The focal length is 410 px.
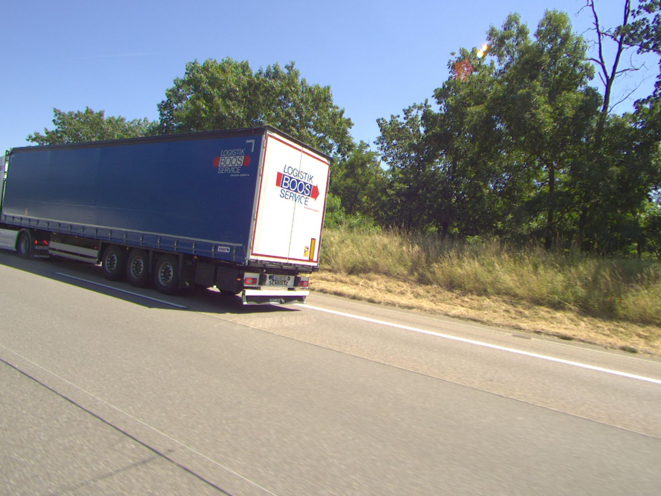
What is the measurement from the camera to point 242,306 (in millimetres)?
10328

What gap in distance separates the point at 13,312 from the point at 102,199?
6.64 meters

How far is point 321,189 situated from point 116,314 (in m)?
4.82

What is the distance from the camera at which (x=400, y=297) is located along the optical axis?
1539 cm

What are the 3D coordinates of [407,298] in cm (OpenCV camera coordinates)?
(295, 184, 1528)

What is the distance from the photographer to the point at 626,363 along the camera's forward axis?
9.04 metres

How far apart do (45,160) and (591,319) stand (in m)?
19.1

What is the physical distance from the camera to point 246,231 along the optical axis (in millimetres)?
9104

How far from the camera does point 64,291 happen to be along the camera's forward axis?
9.30 meters

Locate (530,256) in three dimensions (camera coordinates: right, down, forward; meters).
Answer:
(8.15, 0.31, 16.15)

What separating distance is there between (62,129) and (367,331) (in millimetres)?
58953

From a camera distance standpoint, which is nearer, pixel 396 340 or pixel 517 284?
pixel 396 340

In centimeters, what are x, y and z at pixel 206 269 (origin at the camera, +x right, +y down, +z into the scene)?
(-291, 49, 981)

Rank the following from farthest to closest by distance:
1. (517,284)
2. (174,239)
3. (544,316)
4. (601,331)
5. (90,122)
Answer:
(90,122) > (517,284) > (544,316) > (601,331) > (174,239)

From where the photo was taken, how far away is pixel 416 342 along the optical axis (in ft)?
27.4

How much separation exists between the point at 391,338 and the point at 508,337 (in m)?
4.42

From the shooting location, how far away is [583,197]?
19241 millimetres

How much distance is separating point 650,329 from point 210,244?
1271cm

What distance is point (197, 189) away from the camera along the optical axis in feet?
33.4

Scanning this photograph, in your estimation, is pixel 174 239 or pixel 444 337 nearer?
pixel 444 337

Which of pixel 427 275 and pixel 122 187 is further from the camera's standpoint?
pixel 427 275

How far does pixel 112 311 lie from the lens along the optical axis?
25.5 ft

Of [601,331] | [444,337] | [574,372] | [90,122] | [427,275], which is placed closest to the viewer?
[574,372]
